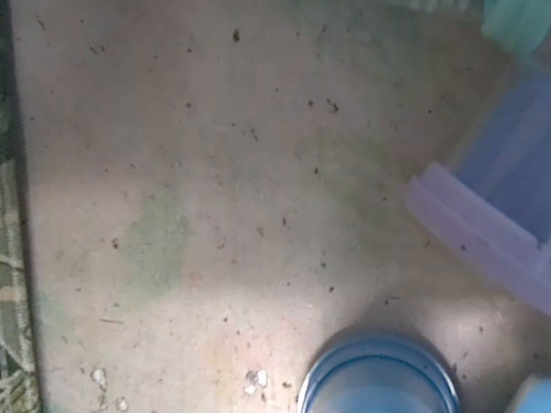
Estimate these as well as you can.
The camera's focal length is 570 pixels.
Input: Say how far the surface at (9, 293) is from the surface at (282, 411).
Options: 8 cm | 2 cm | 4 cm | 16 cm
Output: 8 cm
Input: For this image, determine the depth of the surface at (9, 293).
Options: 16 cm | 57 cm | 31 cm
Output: 16 cm
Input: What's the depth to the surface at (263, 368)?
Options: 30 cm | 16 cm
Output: 16 cm
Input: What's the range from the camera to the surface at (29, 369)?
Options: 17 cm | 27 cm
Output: 17 cm
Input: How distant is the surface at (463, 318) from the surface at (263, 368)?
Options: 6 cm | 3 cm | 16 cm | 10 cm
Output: 6 cm
